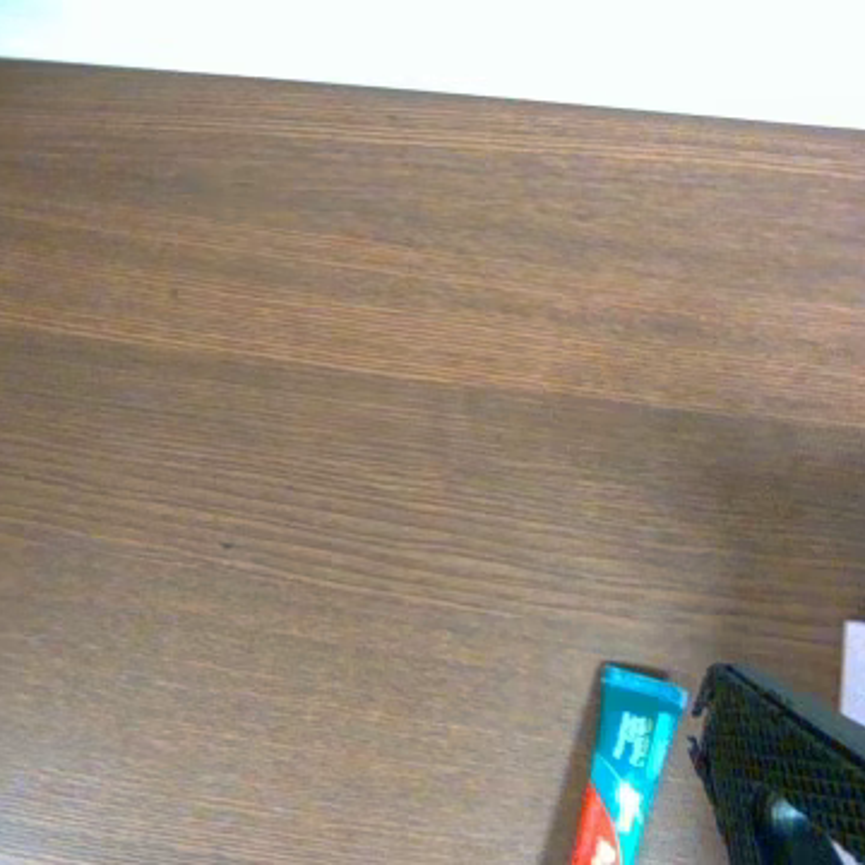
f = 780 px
> Hey, is the toothpaste tube near (645, 700) within 170 millimeters of your fingertips right now? (yes/no)
No.
